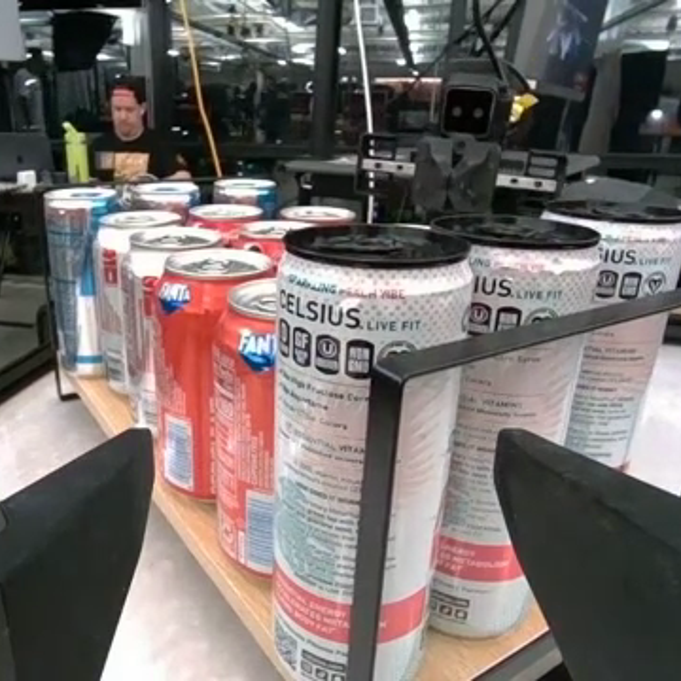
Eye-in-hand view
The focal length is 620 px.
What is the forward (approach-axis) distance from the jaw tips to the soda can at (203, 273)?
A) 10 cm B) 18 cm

B) 18 cm

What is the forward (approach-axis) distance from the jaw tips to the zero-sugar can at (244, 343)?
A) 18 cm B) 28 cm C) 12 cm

C) 12 cm

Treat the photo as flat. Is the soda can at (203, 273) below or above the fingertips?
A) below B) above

B) above

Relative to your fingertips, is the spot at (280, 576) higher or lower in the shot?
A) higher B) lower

B) lower

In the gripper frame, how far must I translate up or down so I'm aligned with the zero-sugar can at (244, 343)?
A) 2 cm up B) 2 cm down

B) 2 cm down

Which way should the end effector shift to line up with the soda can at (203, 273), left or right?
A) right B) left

B) left

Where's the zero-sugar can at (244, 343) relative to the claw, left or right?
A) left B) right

A) left

